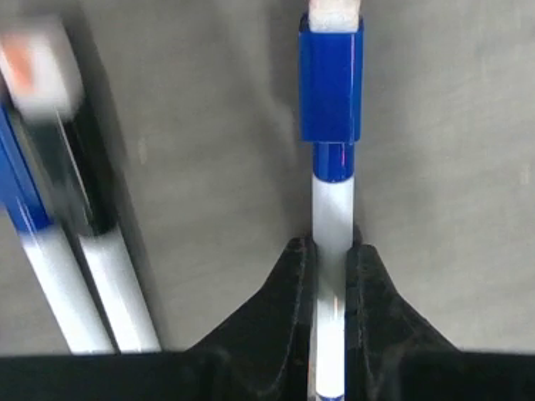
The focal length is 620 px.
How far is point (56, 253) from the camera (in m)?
0.138
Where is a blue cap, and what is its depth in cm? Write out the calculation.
Pixel: (332, 50)
Opposite edges: (300, 99), (360, 100)
Span in the image = √((360 - 300)² + (100 - 99)²) = 60 px
Physical span ≈ 1.2 cm
Depth = focal length · physical span / span in the image = 620 · 1.2 / 60 = 12.4 cm
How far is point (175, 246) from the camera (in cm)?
14.9
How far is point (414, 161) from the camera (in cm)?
14.1
